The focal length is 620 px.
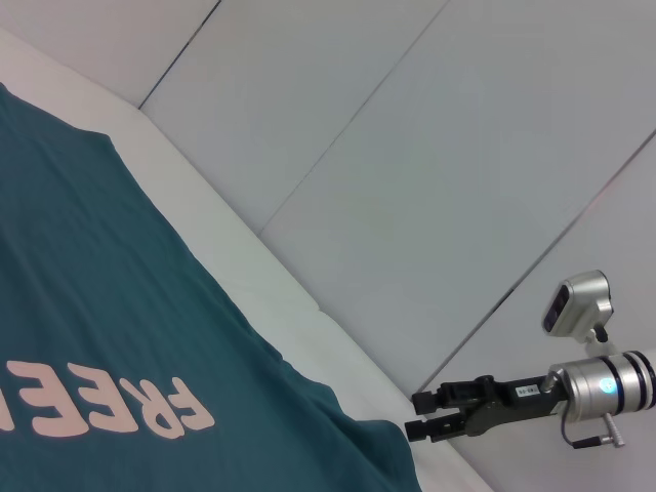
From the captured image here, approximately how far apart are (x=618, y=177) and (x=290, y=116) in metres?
0.525

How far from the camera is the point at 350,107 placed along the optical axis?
103.1 cm

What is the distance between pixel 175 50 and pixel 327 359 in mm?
713

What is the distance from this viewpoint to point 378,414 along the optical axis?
29.19 inches

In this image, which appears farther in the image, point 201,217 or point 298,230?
point 298,230

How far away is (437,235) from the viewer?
36.78 inches

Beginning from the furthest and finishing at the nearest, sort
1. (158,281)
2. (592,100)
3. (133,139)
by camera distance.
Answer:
(133,139) > (592,100) > (158,281)

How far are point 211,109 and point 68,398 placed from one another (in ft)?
2.853

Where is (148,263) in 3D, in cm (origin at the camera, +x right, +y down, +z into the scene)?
(-16.6, 1.3, 60.1)

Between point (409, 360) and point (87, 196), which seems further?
point (409, 360)

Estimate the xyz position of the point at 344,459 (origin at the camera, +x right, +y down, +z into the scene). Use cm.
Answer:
(2.0, 17.6, 52.5)

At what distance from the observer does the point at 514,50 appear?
930 mm

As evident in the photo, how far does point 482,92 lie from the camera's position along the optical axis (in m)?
0.940

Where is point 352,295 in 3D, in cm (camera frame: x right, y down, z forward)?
(4.8, 7.1, 97.8)

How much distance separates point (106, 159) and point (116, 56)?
16.90 inches

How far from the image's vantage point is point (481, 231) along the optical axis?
907 mm

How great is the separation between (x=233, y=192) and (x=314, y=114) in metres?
0.199

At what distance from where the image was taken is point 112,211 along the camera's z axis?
2.119ft

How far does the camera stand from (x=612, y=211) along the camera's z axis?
0.836 metres

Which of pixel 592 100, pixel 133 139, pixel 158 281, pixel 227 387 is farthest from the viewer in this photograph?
pixel 133 139

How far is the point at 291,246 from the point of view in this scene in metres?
1.041

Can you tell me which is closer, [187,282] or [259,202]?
[187,282]

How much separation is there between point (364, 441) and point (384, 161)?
0.529m
